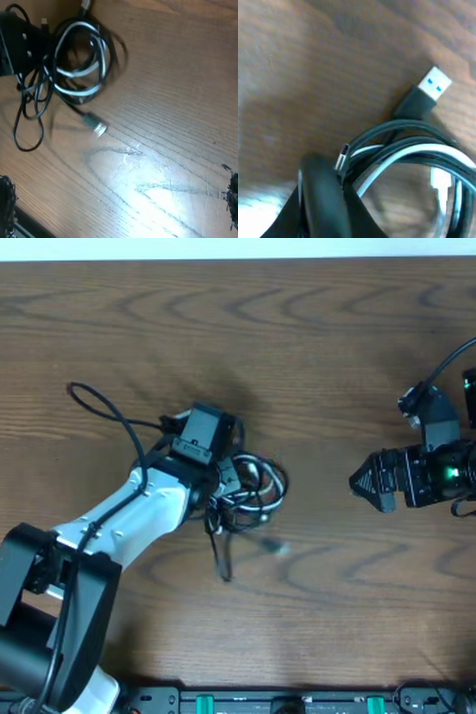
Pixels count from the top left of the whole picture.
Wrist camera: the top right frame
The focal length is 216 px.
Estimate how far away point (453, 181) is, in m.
0.124
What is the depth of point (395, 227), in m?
0.121
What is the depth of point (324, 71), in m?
0.102
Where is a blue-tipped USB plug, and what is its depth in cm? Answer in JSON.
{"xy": [435, 84], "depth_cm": 11.6}
